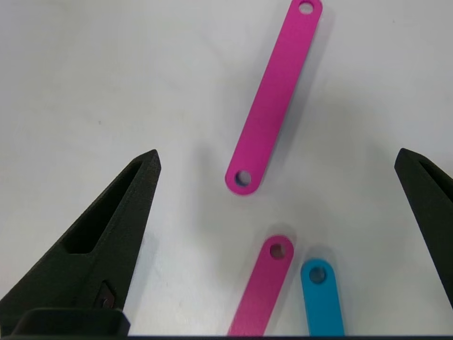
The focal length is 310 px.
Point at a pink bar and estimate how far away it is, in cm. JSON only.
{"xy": [251, 156], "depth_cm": 17.2}
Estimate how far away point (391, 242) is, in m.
0.175
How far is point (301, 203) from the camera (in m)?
0.180
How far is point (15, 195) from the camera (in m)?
0.183
